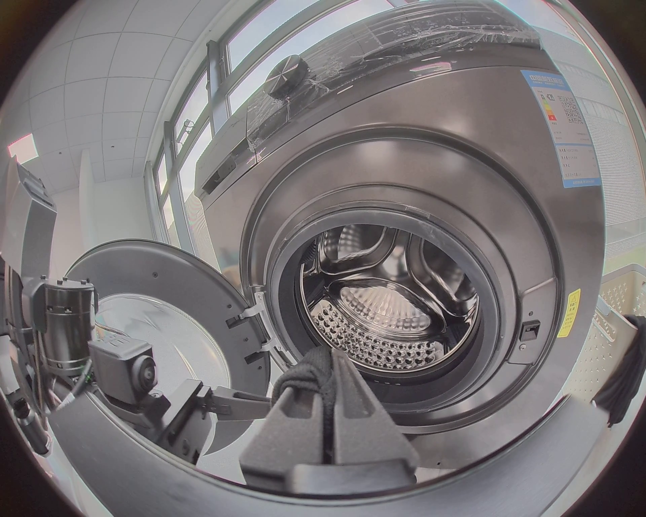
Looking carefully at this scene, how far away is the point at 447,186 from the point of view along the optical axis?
0.12 metres

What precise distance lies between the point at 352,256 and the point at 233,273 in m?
0.33

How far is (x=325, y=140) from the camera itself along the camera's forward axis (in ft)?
0.52

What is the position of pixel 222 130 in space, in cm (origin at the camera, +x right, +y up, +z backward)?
(-17.8, 22.6, -23.9)

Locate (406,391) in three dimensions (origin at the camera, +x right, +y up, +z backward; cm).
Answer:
(14.1, -22.4, -23.3)

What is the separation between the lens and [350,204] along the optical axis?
6.88 inches

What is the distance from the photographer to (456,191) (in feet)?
0.40

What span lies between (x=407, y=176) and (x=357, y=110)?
7.8 cm

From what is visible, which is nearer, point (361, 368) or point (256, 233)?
point (256, 233)

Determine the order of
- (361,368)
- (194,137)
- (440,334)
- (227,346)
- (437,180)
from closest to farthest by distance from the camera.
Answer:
(437,180)
(227,346)
(361,368)
(440,334)
(194,137)

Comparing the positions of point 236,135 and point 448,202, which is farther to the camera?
point 236,135

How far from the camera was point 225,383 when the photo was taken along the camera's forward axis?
251mm

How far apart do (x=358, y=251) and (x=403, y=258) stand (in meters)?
0.13

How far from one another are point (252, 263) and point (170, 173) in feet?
10.02

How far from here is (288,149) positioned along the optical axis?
18.1 cm

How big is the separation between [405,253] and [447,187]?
1.066 ft

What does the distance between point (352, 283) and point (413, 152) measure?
0.46m

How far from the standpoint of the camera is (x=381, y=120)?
127mm

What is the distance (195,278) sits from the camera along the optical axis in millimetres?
239

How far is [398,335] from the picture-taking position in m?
0.49

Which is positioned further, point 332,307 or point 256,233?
point 332,307

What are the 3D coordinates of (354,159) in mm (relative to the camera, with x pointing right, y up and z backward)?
(31, 98, -158)

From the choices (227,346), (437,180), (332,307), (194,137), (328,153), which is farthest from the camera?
(194,137)
